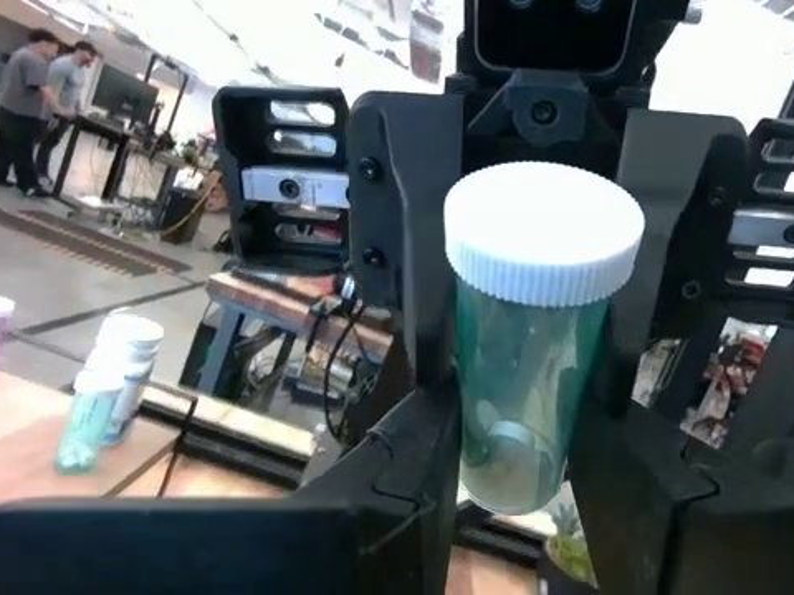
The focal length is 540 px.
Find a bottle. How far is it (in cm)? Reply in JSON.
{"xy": [98, 385], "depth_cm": 34.3}
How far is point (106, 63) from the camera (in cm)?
443.7
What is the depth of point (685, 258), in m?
0.157
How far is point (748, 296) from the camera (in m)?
0.159
